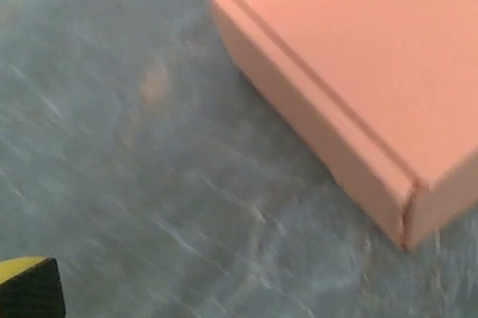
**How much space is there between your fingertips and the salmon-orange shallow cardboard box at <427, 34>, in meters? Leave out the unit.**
0.092

